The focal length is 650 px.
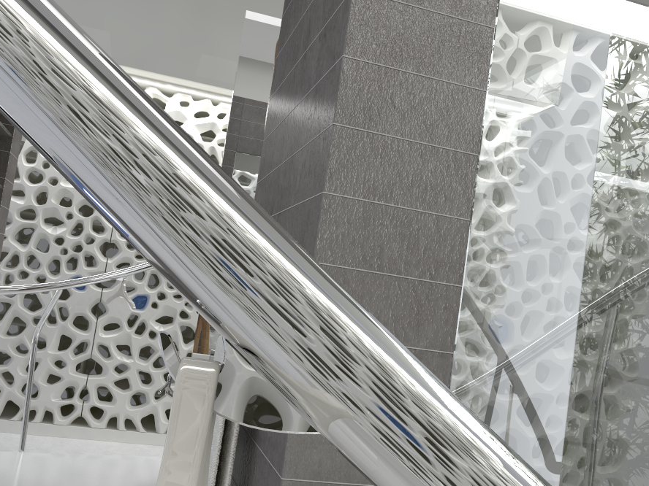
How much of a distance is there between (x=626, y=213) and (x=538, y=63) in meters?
0.37

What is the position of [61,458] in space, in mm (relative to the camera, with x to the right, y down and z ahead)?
(-1750, 1439, 4237)

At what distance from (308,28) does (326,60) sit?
28cm

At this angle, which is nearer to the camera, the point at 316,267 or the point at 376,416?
the point at 376,416

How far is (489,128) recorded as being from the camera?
133 centimetres

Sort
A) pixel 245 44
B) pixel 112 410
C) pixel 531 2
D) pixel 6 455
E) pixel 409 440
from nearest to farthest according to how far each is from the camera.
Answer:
1. pixel 409 440
2. pixel 531 2
3. pixel 245 44
4. pixel 6 455
5. pixel 112 410

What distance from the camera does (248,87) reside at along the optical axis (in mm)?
3666

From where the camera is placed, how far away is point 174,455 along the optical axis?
0.97ft

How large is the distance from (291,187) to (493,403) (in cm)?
64

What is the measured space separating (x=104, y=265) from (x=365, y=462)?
5.56m

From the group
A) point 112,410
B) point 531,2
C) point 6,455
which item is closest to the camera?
point 531,2

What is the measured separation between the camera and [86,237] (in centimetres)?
553

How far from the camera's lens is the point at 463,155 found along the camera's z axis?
131 cm

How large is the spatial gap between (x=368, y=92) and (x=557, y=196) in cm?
46

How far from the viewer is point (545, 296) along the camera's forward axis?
135 centimetres

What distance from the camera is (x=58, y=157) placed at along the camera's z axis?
308mm

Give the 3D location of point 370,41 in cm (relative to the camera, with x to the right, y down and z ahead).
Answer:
(9, -39, 126)

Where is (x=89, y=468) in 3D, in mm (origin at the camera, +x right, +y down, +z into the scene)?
(-1522, 1461, 4125)

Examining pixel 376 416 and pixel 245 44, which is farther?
pixel 245 44

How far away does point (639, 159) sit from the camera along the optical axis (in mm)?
1430

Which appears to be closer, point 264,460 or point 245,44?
point 264,460

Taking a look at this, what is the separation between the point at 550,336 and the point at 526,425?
7.5 inches

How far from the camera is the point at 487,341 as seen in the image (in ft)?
4.27
